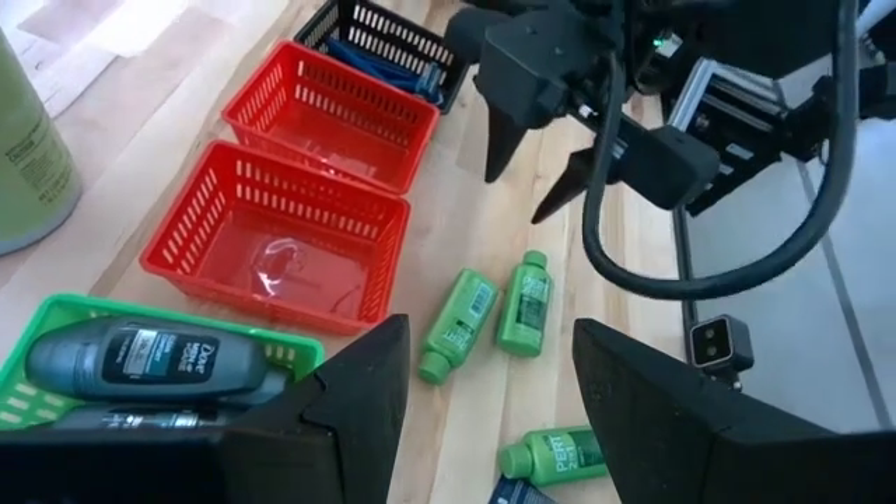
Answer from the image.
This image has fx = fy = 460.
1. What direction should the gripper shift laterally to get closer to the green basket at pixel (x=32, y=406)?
left
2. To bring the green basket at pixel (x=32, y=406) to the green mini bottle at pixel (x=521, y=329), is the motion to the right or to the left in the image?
right
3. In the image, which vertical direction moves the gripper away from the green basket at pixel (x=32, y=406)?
up
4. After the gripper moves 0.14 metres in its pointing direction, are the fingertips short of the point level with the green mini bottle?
yes
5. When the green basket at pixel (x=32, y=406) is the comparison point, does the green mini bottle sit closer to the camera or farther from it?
farther
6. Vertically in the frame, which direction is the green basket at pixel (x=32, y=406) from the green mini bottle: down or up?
down
